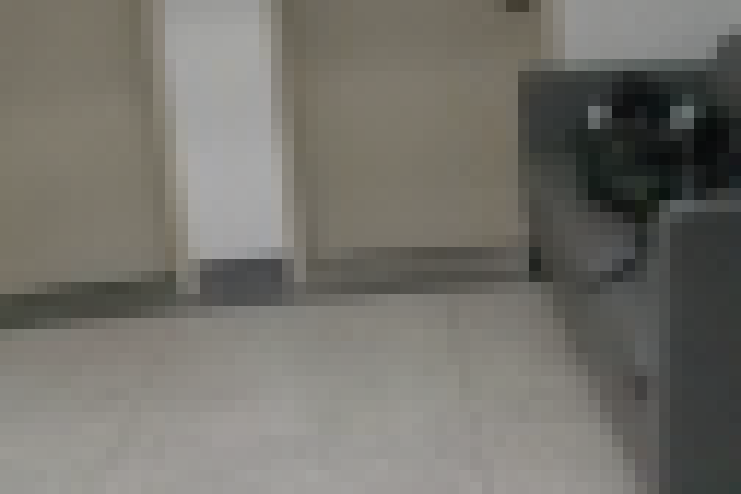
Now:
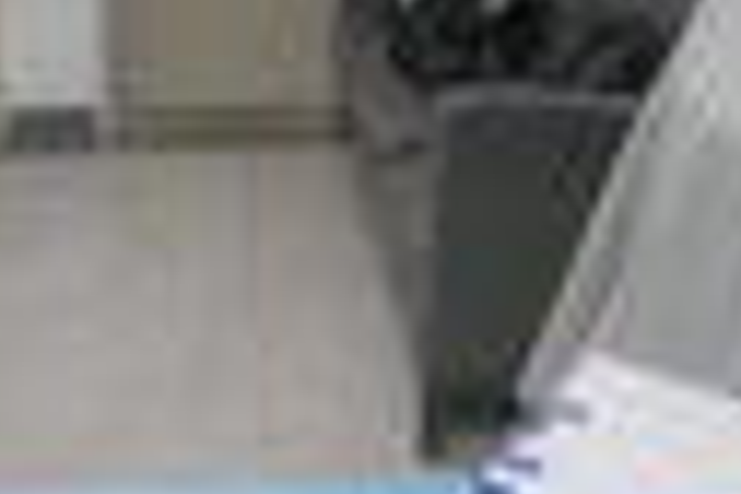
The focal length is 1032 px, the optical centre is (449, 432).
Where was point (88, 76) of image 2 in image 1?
[277, 225]
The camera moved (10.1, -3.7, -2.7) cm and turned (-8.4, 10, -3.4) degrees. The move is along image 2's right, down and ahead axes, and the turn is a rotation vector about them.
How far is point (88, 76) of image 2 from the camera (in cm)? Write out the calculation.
Match in image 1: (277, 225)
Lens distortion: too large to triangulate
Estimated depth ≈ 308.9 cm
